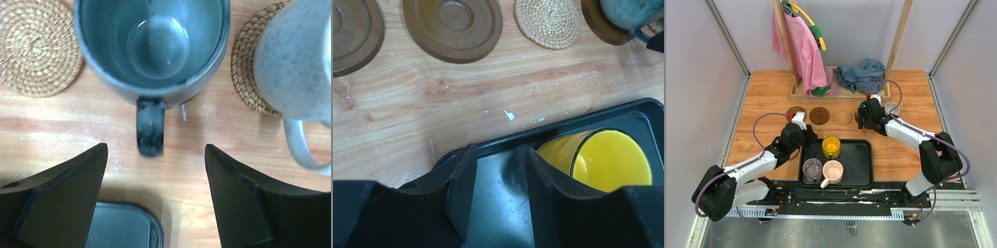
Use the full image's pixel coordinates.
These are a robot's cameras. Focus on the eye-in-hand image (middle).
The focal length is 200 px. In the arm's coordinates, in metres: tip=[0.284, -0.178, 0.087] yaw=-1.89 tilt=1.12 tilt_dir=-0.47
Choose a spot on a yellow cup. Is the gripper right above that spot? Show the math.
Yellow cup: at (612, 160)
Where the gripper would land: (481, 156)
Error right in the image ≈ 0.131 m
Error up in the image ≈ -0.001 m
Image right, in the arm's axes = (cos(yaw), sin(yaw)) = (cos(-1.89), sin(-1.89)) = (-0.314, -0.949)
Image up, in the arm's axes = (-sin(yaw), cos(yaw)) = (0.949, -0.314)
Move = error right × image right + error up × image up = 0.131 × (-0.314, -0.949) + (-0.001) × (0.949, -0.314) = (-0.042, -0.124) m
Target = tip + move = (0.284, -0.178) + (-0.042, -0.124) = (0.242, -0.302) m
Distance to move = √((-0.042)² + (-0.124)²) = 0.131 m
Lined up (within 0.02 m)? 0.131 ≥ 0.02, so no
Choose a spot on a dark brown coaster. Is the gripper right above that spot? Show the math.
Dark brown coaster: at (602, 28)
Where the gripper would land: (481, 156)
Error right in the image ≈ 0.168 m
Error up in the image ≈ 0.192 m
Image right, in the arm's axes = (cos(yaw), sin(yaw)) = (cos(-1.89), sin(-1.89)) = (-0.314, -0.949)
Image up, in the arm's axes = (-sin(yaw), cos(yaw)) = (0.949, -0.314)
Move = error right × image right + error up × image up = 0.168 × (-0.314, -0.949) + 0.192 × (0.949, -0.314) = (0.129, -0.220) m
Target = tip + move = (0.284, -0.178) + (0.129, -0.220) = (0.413, -0.398) m
Distance to move = √(0.129² + (-0.220)²) = 0.255 m
Lined up (within 0.02 m)? 0.255 ≥ 0.02, so no
